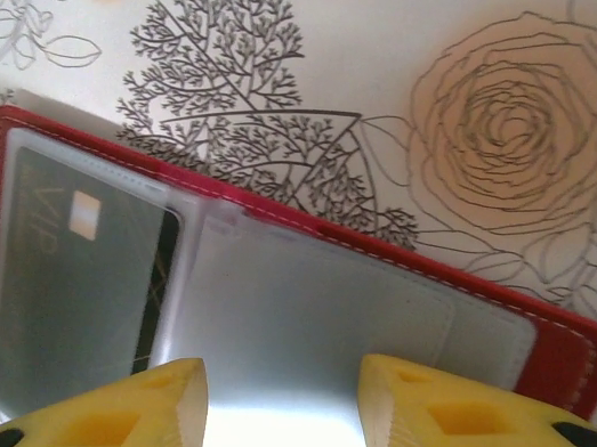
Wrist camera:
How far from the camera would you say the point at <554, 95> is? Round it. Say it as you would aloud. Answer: Eight centimetres.
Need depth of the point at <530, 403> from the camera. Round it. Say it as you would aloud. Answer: Seven centimetres.
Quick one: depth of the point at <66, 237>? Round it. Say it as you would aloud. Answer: Eleven centimetres.
